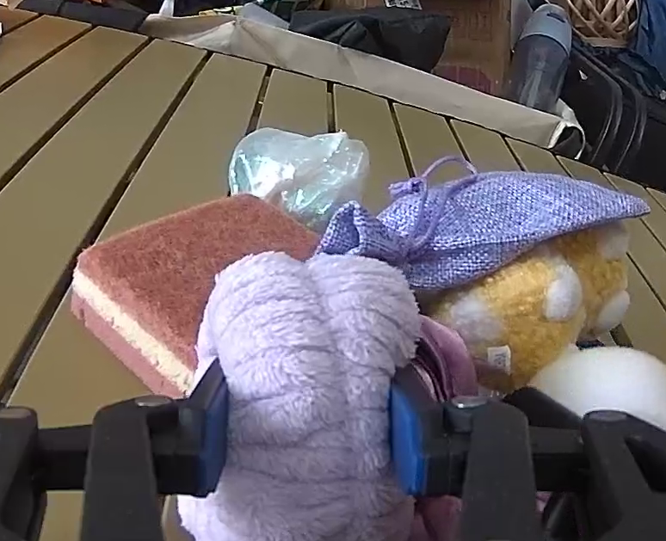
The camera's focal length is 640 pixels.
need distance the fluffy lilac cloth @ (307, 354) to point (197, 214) About 157 millimetres.
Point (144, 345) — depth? About 221 millimetres.
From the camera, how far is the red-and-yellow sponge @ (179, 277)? About 235 millimetres.
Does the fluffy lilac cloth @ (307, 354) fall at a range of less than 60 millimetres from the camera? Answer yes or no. No.
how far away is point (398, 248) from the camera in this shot About 221 millimetres.
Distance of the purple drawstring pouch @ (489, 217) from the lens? About 223 millimetres.
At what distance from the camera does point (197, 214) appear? About 269 millimetres.
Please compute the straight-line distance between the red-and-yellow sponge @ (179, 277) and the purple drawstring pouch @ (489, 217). About 115 millimetres.
